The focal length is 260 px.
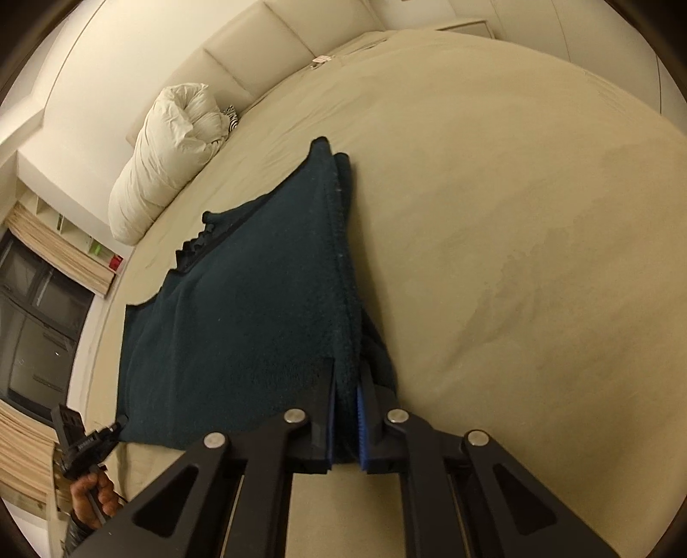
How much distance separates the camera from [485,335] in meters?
0.11

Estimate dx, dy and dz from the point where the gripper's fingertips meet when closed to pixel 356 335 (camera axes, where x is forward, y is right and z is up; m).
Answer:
(0.000, 0.005, 0.017)

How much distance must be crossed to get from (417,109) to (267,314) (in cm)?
26.5

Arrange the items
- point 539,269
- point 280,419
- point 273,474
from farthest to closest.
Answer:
point 539,269, point 280,419, point 273,474

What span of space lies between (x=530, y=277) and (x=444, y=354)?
0.188ft

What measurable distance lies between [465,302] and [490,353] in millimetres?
28

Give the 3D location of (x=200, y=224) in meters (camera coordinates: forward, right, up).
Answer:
(0.491, -0.304, 0.151)

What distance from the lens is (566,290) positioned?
9.1cm

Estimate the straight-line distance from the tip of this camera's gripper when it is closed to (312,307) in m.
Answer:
0.05

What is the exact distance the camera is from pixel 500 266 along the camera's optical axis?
0.12 metres

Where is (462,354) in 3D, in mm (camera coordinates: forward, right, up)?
(110, 54, -27)

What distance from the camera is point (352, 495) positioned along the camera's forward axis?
102 mm

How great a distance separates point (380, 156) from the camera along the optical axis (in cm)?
21.9

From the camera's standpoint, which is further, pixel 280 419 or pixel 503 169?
pixel 503 169

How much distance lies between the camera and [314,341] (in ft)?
0.49

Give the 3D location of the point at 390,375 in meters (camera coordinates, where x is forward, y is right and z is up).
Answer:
(0.122, 0.023, -0.039)

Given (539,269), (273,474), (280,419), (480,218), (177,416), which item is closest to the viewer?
(273,474)

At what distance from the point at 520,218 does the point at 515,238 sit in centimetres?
1.5

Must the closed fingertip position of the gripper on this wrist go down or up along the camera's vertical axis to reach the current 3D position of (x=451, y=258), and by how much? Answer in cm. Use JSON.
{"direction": "up", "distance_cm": 5.6}

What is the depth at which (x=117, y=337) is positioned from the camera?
0.62 metres

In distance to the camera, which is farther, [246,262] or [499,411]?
[246,262]

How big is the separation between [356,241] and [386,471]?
14.5 cm

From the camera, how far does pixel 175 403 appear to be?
210mm

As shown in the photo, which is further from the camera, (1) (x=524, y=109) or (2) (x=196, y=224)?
(2) (x=196, y=224)

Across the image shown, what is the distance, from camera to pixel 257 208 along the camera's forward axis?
11.06 inches

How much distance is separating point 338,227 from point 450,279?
83mm

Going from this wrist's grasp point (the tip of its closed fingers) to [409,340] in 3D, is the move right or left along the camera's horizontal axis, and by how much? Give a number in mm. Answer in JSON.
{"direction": "right", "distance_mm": 32}
